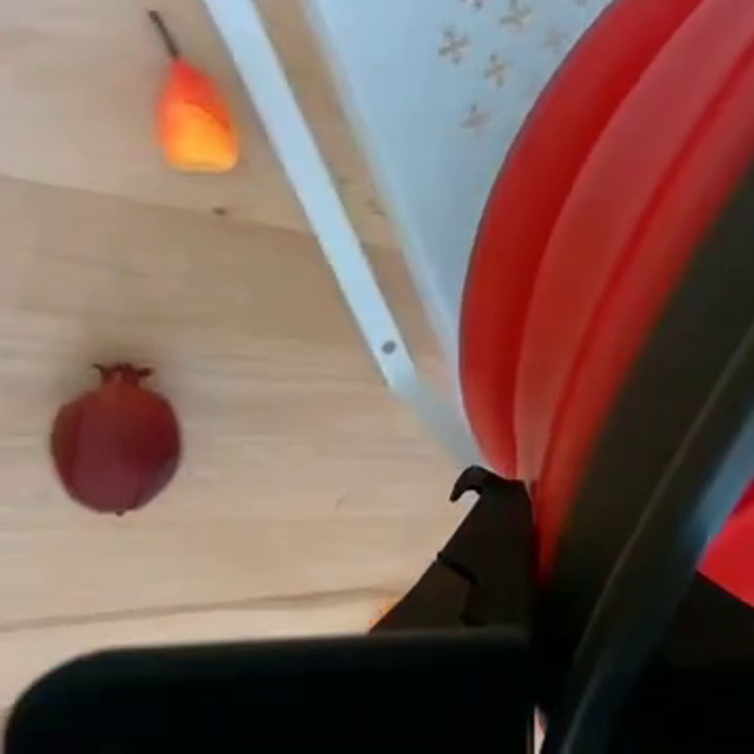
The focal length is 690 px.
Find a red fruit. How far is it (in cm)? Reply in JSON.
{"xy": [117, 427], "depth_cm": 24.4}
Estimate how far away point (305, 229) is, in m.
0.283
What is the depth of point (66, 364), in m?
0.261
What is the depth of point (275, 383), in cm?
30.6
